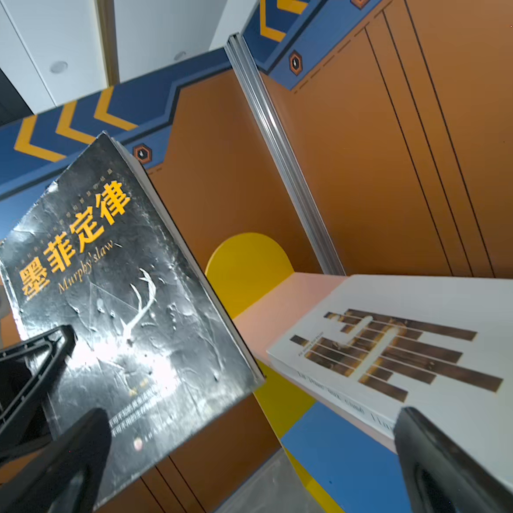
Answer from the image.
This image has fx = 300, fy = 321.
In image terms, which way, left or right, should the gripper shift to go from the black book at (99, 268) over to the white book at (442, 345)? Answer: right
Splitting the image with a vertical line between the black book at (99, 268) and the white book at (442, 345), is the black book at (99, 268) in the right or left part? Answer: left
